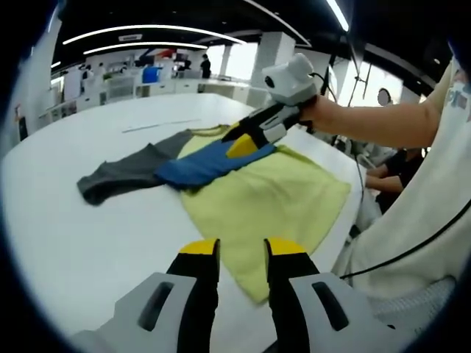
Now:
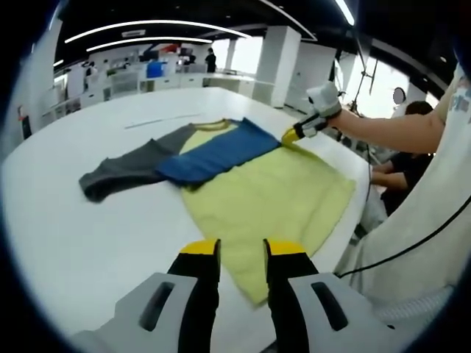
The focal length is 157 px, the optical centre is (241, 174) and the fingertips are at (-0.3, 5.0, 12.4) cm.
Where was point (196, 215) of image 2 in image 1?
[195, 218]
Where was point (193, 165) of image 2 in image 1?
[191, 169]
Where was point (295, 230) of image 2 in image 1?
[292, 232]
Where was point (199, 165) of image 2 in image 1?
[197, 169]
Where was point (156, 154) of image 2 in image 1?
[154, 158]
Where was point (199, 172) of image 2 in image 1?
[197, 176]
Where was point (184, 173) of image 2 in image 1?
[182, 177]
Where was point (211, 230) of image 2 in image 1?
[210, 232]
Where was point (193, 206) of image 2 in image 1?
[192, 210]
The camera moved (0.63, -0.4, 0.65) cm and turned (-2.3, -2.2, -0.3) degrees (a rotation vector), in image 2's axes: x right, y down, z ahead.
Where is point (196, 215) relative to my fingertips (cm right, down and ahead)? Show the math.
Same point in image 1: (195, 218)
Lens distortion: small
Corrected for the turn = (195, 218) rotated by (2.3, 2.2, 0.3) degrees = (202, 211)
Disparity in x = 202 - 196 = 6 px, too small to triangulate
Depth ~ 20.7 cm
Right of the camera ~ -6.4 cm
Down from the camera ~ 5.8 cm
From the fingertips = (right, down, depth) - fingertips = (-6.4, 5.8, 20.7) - (-0.3, 5.0, 12.4) = (-6.1, 0.8, 8.3) cm
Is that point where the fingertips would close? no
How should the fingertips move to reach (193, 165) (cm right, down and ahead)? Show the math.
Same point in image 1: (191, 169)
Lens distortion: small
Corrected for the turn = (191, 169) rotated by (2.3, 2.2, 0.3) degrees = (198, 163)
Disparity in x = 198 - 193 = 5 px, too small to triangulate
Depth ~ 27.5 cm
Right of the camera ~ -8.8 cm
Down from the camera ~ -1.5 cm
From the fingertips = (right, down, depth) - fingertips = (-8.8, -1.5, 27.5) - (-0.3, 5.0, 12.4) = (-8.5, -6.5, 15.1) cm
Is that point where the fingertips would close? no
